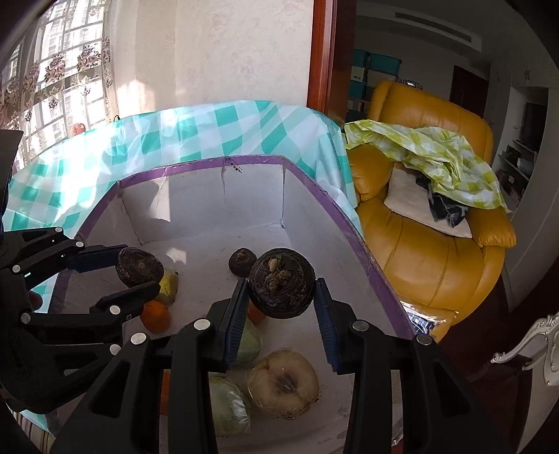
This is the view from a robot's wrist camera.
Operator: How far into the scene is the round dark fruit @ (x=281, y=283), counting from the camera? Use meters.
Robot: About 0.109 m.
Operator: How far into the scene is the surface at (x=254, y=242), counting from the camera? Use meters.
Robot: About 0.313 m.
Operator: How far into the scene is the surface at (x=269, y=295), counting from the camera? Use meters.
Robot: About 0.107 m.
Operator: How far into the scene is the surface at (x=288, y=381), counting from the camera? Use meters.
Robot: About 0.148 m.
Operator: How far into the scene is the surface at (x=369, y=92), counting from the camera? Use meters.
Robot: About 3.076 m.
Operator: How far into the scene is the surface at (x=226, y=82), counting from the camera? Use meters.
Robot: About 0.725 m.
